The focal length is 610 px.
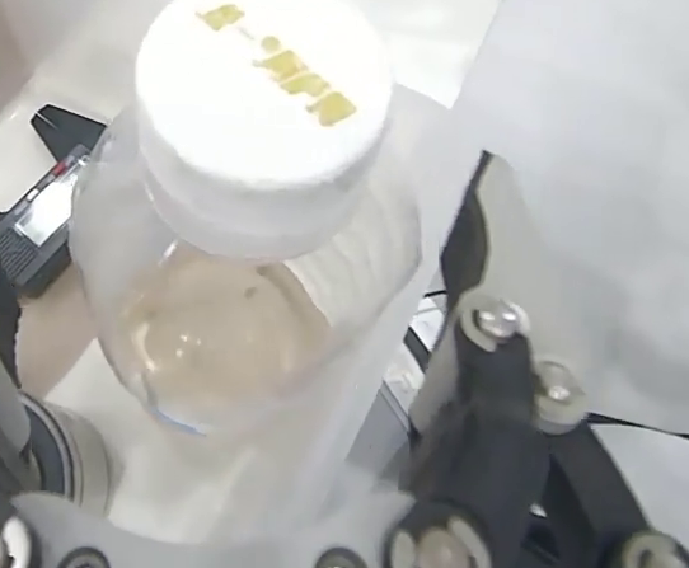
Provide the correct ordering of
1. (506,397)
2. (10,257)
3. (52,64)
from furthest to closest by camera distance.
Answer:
(52,64), (10,257), (506,397)

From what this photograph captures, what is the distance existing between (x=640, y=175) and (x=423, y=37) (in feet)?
3.374

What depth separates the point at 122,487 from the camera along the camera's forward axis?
21.8 centimetres

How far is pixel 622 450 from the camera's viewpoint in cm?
68.0

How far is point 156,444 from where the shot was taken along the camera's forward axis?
0.731 feet

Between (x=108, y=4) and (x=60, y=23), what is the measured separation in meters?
0.039

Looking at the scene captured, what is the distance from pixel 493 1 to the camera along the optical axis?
1.013 ft

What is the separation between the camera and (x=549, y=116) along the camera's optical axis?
1.218 meters

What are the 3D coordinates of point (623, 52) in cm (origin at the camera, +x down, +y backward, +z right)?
(-47.6, -129.3, 58.2)

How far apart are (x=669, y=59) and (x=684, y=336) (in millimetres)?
592

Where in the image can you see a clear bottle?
(251, 300)

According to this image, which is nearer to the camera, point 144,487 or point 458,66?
point 144,487

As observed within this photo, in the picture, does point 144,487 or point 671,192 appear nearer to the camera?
point 144,487

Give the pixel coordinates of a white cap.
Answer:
[263, 109]

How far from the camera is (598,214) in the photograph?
1.157 metres

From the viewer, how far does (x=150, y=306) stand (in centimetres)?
9.7

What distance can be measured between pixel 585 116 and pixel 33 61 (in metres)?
1.178

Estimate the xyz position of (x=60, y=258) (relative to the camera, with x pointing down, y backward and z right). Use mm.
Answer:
(-8, -220, -107)

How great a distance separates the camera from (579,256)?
112.3 centimetres
